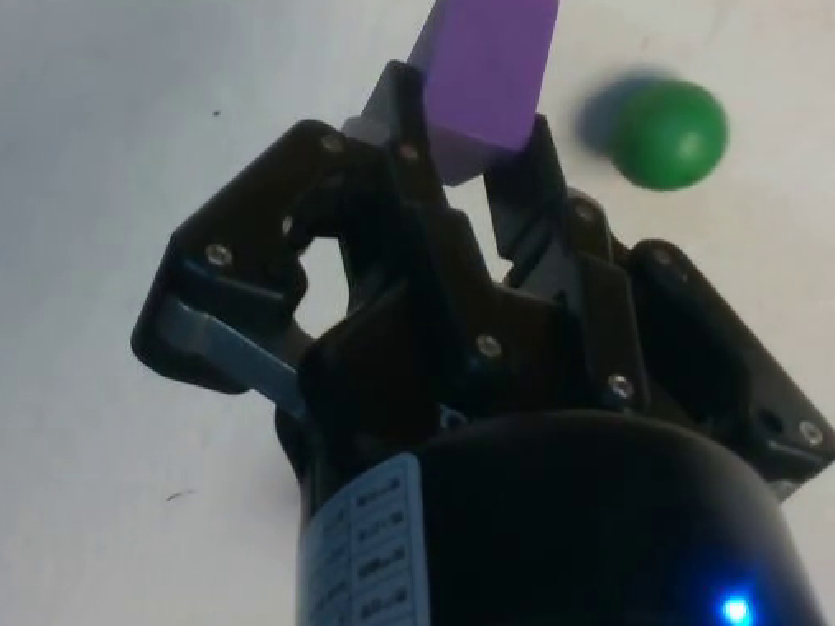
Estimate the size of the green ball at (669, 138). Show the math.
Real size ≈ 4.2 cm
Edge pixels: (669, 81), (669, 190)
Apparent size = 190 - 81 = 109 px
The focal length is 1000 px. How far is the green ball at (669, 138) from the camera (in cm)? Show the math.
Distance from the camera = focal length · real size / apparent size = 1000 · 4.2 / 109 = 38.5 cm
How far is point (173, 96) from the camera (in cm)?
38.8
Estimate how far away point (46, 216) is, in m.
0.417
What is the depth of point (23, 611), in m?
0.562
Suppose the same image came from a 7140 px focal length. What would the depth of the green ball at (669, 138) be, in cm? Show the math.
Distance from the camera = focal length · real size / apparent size = 7140 · 4.2 / 109 = 275.1 cm
